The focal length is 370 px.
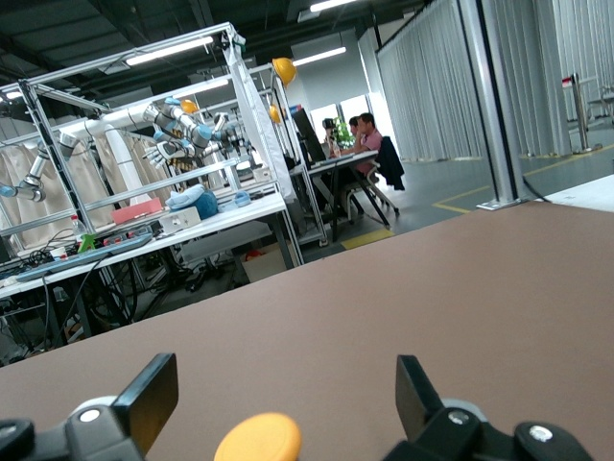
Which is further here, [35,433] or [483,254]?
[483,254]

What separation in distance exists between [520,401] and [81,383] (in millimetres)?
470

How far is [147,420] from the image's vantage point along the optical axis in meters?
0.123

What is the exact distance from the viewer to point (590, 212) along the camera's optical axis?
484 millimetres

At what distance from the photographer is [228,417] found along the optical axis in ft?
1.004

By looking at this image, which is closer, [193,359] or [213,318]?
[193,359]

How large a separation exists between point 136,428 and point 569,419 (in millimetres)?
232

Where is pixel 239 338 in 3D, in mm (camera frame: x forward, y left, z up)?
(438, 83, -122)

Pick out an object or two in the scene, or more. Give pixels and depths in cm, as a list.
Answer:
- cap [258, 438]: 15.5 cm

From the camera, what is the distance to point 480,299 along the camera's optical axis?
364 millimetres

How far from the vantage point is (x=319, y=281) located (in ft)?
1.756

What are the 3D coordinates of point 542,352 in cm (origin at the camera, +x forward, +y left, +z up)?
(26.9, -17.0, -8.6)

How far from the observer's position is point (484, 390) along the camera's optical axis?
0.253 metres

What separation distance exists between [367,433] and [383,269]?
0.927 feet

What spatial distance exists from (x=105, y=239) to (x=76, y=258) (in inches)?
9.89

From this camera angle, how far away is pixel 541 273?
37.8 centimetres

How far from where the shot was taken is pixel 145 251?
5.430 ft
